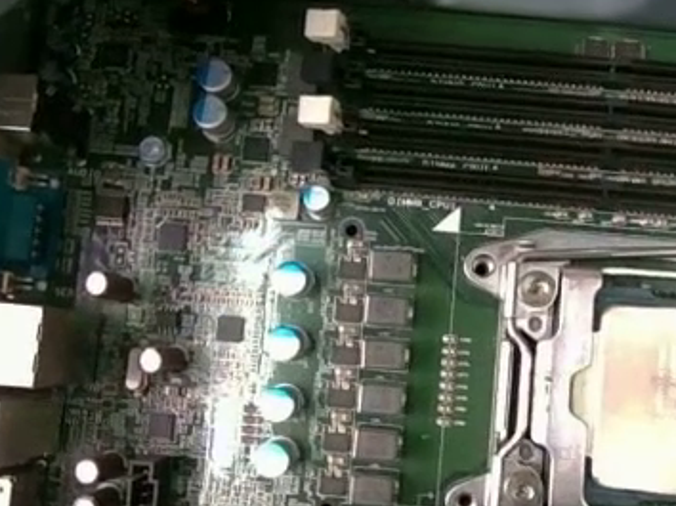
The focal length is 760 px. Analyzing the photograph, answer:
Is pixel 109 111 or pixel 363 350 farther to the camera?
pixel 109 111

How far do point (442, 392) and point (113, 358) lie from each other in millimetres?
79

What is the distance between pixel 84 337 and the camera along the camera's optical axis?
0.18 metres

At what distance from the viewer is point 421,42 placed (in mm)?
182

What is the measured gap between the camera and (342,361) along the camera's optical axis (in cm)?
17.9

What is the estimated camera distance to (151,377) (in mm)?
186

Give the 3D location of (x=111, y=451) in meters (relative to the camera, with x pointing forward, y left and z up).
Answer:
(0.185, 0.053, -0.047)

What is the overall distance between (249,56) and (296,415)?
89mm

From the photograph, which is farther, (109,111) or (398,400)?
(109,111)

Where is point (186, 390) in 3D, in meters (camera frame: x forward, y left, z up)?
(0.185, 0.036, -0.033)

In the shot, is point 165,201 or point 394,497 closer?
point 394,497

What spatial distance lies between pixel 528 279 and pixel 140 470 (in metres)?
0.10

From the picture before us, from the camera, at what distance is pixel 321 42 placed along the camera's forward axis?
0.578 ft

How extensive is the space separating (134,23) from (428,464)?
0.13m

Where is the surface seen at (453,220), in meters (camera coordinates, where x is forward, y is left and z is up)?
(0.181, -0.028, 0.008)

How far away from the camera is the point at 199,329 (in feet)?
0.61

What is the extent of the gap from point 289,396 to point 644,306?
0.08 meters

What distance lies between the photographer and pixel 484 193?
18.0cm

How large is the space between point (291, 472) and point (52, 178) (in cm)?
9.2

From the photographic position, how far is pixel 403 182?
0.18 meters

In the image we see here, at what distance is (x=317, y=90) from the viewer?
0.18 meters
